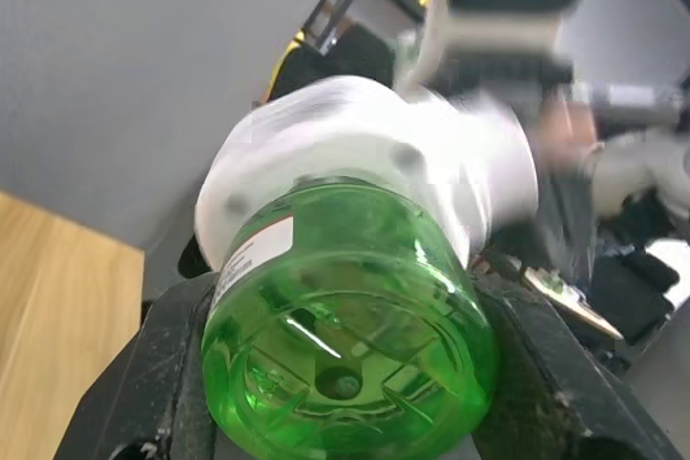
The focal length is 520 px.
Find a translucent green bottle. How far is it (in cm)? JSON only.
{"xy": [345, 311], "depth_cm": 7.1}
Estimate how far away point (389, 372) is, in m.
0.07
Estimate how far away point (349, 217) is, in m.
0.08
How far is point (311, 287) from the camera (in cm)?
7.0
